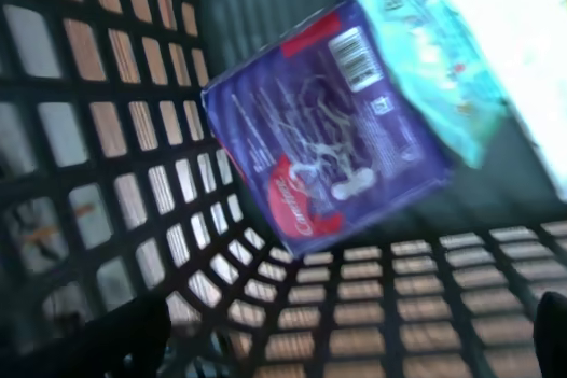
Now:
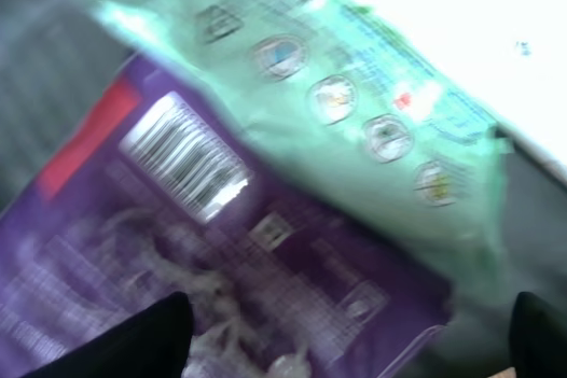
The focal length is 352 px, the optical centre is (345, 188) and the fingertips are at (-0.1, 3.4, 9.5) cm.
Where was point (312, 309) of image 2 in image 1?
[386, 150]
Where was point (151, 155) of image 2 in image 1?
[341, 52]
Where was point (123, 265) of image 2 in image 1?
[306, 101]
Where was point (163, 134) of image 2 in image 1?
[349, 44]
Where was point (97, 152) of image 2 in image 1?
[316, 43]
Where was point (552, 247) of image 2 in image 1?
[507, 175]
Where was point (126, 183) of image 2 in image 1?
[325, 61]
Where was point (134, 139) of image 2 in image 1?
[335, 42]
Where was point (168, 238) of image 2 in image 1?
[335, 94]
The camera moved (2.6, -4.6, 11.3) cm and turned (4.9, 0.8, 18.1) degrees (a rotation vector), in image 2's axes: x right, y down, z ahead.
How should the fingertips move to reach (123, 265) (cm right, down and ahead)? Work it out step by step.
Same point in image 1: (306, 101)
Lens distortion: small
With the camera's turn undone = (306, 101) rotated by (-4.9, -0.8, -18.1) degrees = (282, 149)
Disparity in x = 282 - 123 = 159 px
Pixels from centre = 282 - 345 = -63 px
Depth = (focal length * move right - pixels from centre * move ahead) / disparity = (352 * 2.6 - (-63) * 11.3) / 159 = (915.2 - (-711.9)) / 159 = 1627.1 / 159 = 10.2 cm
Right of the camera = (x - centre x) * depth / focal length = (123 - 345) * 10.2 / 352 = -6.4 cm
Down from the camera = (y - centre y) * depth / focal length = (265 - 188) * 10.2 / 352 = 2.2 cm
Offset = (right, down, depth) - fingertips = (-6.4, 2.2, 10.2) - (-0.1, 3.4, 9.5) = (-6.3, -1.2, 0.7) cm
Between the fingers? no
